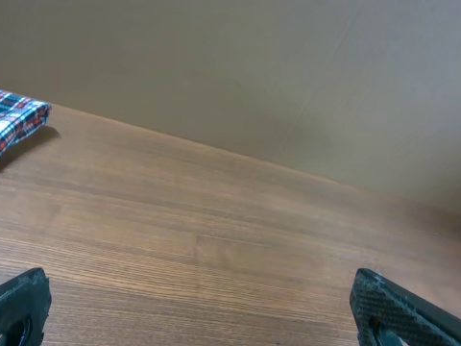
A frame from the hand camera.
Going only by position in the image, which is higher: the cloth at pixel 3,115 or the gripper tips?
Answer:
the cloth at pixel 3,115
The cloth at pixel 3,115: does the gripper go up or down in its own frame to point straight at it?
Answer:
down
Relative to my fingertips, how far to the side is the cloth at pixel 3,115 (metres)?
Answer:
left 0.261
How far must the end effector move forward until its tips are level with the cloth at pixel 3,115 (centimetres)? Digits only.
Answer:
32.4
